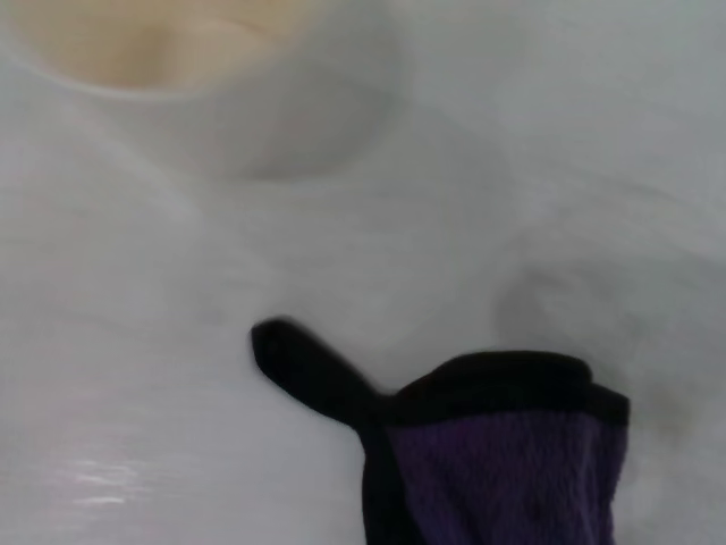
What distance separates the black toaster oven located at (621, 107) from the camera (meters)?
This photo doesn't show any black toaster oven.
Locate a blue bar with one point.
I'd need a view that shows the blue bar, and this one doesn't.
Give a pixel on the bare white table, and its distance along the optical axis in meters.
(136, 341), 0.216 m
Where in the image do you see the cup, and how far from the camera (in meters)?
(170, 45), 0.222 m
